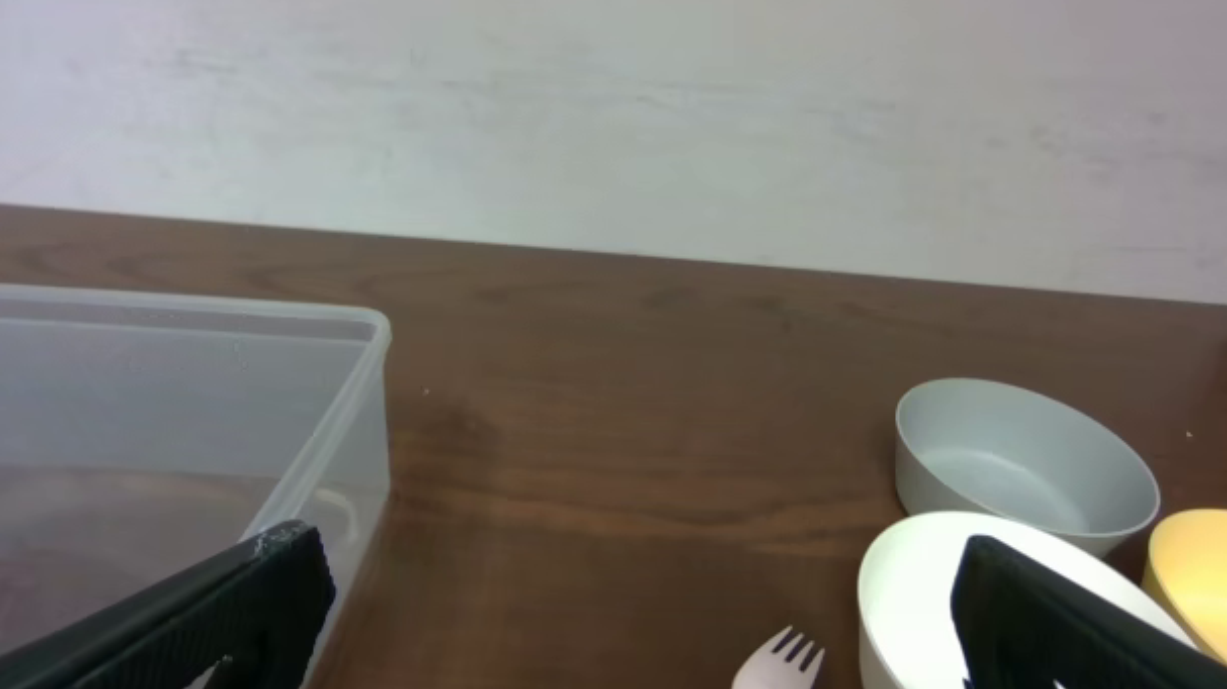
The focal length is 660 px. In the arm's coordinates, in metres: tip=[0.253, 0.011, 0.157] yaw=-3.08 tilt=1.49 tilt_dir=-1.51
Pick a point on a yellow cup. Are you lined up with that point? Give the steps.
Yellow cup: pixel (1213, 572)
Where the gripper would land if lowered straight down: below the picture
Error right in the picture ~ 0.272 m
Error up in the picture ~ 0.148 m
Picture right, in the arm's axes = (cos(yaw), sin(yaw)) = (cos(-3.08), sin(-3.08)) = (-0.998, -0.062)
Picture up, in the arm's axes = (-sin(yaw), cos(yaw)) = (0.062, -0.998)
Move = error right * picture right + error up * picture up = 0.272 * (-0.998, -0.062) + 0.148 * (0.062, -0.998) = (-0.262, -0.165) m
Goal = tip + move = (0.253, 0.011) + (-0.262, -0.165) = (-0.009, -0.154) m
Distance to move = sqrt((-0.262)**2 + (-0.165)**2) = 0.310 m
Lined up (within 0.02 m)? 0.310 >= 0.02, so no
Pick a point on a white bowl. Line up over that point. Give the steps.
White bowl: pixel (1007, 455)
Where the gripper would land if lowered straight down: below the picture
Error right in the picture ~ 0.222 m
Error up in the picture ~ 0.239 m
Picture right, in the arm's axes = (cos(yaw), sin(yaw)) = (cos(-3.08), sin(-3.08)) = (-0.998, -0.062)
Picture up, in the arm's axes = (-sin(yaw), cos(yaw)) = (0.062, -0.998)
Move = error right * picture right + error up * picture up = 0.222 * (-0.998, -0.062) + 0.239 * (0.062, -0.998) = (-0.207, -0.252) m
Goal = tip + move = (0.253, 0.011) + (-0.207, -0.252) = (0.046, -0.241) m
Distance to move = sqrt((-0.207)**2 + (-0.252)**2) = 0.326 m
Lined up to begin with (within 0.02 m)? 0.326 >= 0.02, so no
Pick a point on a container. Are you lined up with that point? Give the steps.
Container: pixel (189, 407)
Where the gripper would land if lowered straight down: below the picture
Error right in the picture ~ -0.225 m
Error up in the picture ~ 0.206 m
Picture right, in the arm's axes = (cos(yaw), sin(yaw)) = (cos(-3.08), sin(-3.08)) = (-0.998, -0.062)
Picture up, in the arm's axes = (-sin(yaw), cos(yaw)) = (0.062, -0.998)
Move = error right * picture right + error up * picture up = -0.225 * (-0.998, -0.062) + 0.206 * (0.062, -0.998) = (0.237, -0.192) m
Goal = tip + move = (0.253, 0.011) + (0.237, -0.192) = (0.490, -0.181) m
Distance to move = sqrt(0.237**2 + (-0.192)**2) = 0.305 m
Lined up (within 0.02 m)? 0.305 >= 0.02, so no
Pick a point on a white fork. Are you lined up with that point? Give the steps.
White fork: pixel (779, 671)
Where the gripper would land if lowered straight down: below the picture
Error right in the picture ~ 0.061 m
Error up in the picture ~ 0.096 m
Picture right, in the arm's axes = (cos(yaw), sin(yaw)) = (cos(-3.08), sin(-3.08)) = (-0.998, -0.062)
Picture up, in the arm's axes = (-sin(yaw), cos(yaw)) = (0.062, -0.998)
Move = error right * picture right + error up * picture up = 0.061 * (-0.998, -0.062) + 0.096 * (0.062, -0.998) = (-0.055, -0.100) m
Goal = tip + move = (0.253, 0.011) + (-0.055, -0.100) = (0.198, -0.089) m
Distance to move = sqrt((-0.055)**2 + (-0.100)**2) = 0.114 m
Lined up (within 0.02 m)? 0.114 >= 0.02, so no
